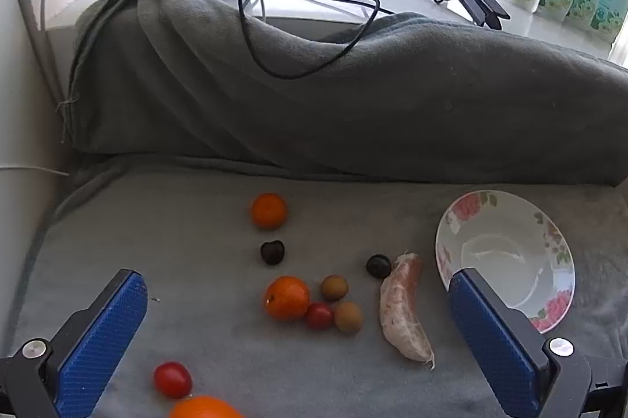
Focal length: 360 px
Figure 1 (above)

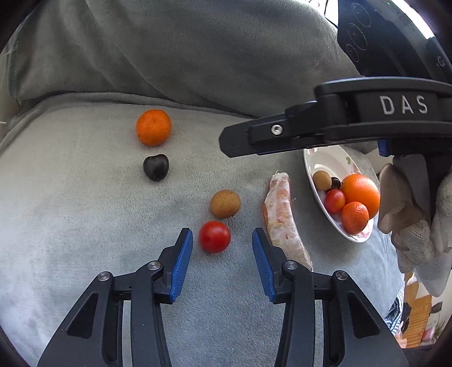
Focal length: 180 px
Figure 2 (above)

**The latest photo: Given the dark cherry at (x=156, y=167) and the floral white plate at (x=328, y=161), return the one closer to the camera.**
The closer one is the dark cherry.

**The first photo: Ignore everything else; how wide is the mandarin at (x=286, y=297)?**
4 cm or so.

